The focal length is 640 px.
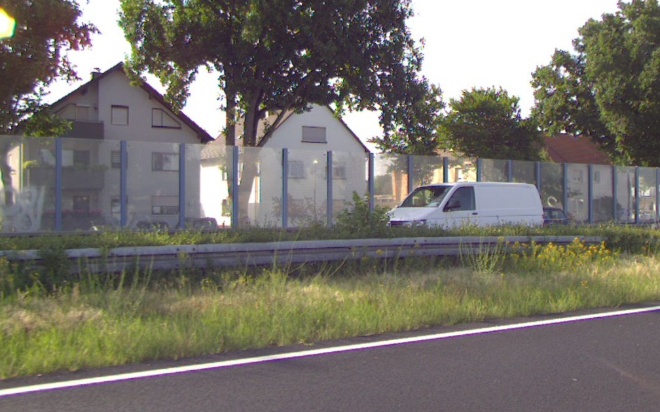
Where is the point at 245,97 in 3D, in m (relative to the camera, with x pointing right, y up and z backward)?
(-3.64, 4.51, -27.62)

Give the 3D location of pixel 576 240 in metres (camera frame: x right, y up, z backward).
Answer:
(4.81, -0.64, -12.61)

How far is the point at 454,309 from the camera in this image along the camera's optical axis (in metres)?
7.55

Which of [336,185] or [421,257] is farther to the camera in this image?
[336,185]

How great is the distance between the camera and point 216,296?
24.4ft

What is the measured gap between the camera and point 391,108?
33.4 meters

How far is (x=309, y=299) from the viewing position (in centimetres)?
745

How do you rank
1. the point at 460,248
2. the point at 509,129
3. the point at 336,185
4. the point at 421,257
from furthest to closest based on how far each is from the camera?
the point at 336,185
the point at 509,129
the point at 460,248
the point at 421,257

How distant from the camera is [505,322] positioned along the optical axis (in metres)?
7.21

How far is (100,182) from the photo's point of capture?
40.5 meters

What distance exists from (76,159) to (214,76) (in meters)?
14.4

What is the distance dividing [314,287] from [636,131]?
38.6 m

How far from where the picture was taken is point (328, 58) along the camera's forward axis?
1048 inches

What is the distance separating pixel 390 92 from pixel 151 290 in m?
22.9

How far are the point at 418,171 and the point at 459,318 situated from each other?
2721cm

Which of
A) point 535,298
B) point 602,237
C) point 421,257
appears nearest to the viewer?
point 535,298

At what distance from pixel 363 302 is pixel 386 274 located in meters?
1.87

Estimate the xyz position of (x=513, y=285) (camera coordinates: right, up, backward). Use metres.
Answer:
(2.47, -1.03, -8.76)

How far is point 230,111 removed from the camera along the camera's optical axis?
28479 millimetres

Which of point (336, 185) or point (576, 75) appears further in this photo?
point (336, 185)

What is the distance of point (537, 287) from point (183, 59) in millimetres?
21052

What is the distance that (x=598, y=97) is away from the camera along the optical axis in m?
39.0

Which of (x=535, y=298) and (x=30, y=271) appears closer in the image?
(x=30, y=271)
